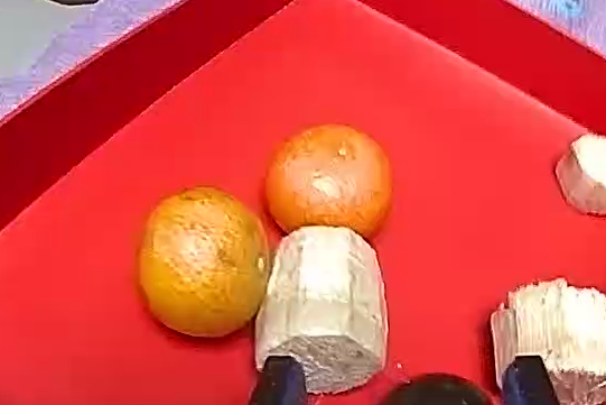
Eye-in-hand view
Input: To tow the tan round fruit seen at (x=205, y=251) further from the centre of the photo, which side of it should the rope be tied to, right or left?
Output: Left
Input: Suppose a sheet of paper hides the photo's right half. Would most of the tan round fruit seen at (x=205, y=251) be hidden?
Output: No
